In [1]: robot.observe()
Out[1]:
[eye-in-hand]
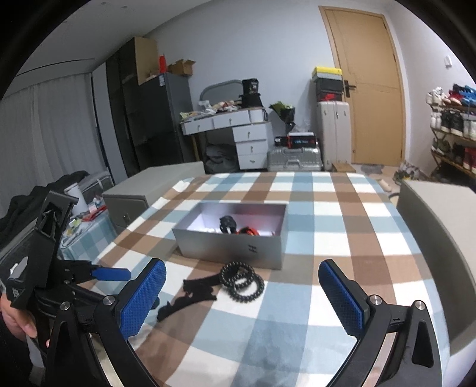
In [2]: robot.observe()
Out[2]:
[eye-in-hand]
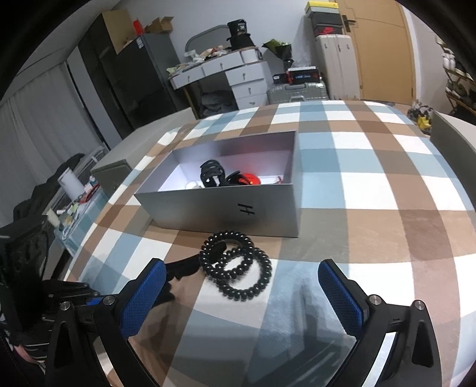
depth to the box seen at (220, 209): 6.4 in.
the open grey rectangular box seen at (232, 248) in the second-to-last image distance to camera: 10.5 in.
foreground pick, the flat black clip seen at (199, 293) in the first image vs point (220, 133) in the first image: The flat black clip seen at (199, 293) in the first image.
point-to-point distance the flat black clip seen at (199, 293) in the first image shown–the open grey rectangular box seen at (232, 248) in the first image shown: 3.2 in.
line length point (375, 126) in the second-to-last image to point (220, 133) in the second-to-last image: 76.9 in.
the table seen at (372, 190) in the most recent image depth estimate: 6.8 in.
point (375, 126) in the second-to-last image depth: 63.1 in.
